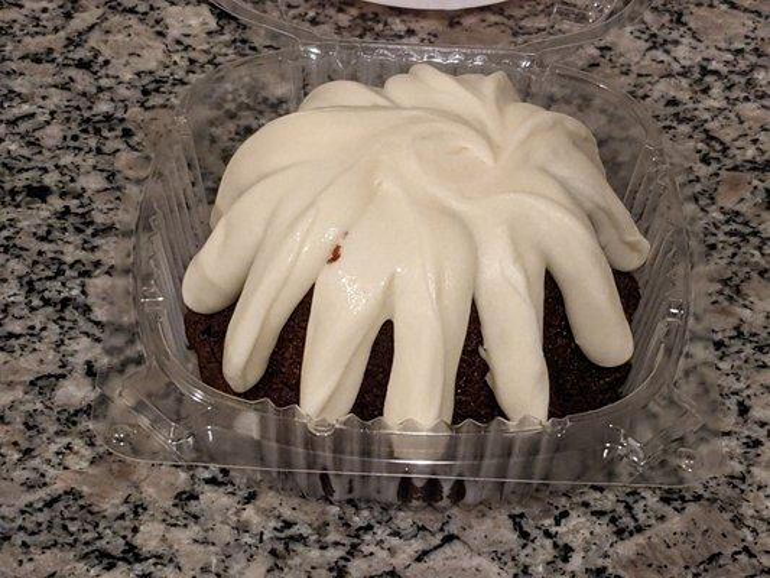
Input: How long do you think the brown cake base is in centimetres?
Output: 9.9 centimetres
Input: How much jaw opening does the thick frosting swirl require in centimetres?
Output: 10.0 centimetres
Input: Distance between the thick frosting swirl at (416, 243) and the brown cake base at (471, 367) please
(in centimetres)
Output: 3.3 centimetres
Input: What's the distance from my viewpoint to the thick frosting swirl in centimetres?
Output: 41.8 centimetres
